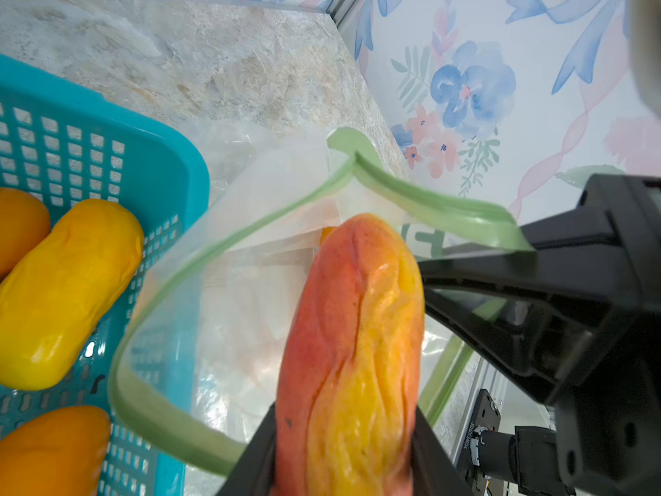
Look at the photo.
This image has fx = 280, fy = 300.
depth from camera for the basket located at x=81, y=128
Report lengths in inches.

7.0 in.

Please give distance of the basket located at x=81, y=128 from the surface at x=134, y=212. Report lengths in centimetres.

6.9 cm.

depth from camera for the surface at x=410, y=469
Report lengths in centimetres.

6.2 cm.

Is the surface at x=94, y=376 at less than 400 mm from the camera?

Yes.

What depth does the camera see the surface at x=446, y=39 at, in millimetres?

502 mm.

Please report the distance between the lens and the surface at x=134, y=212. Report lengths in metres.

0.232 m.

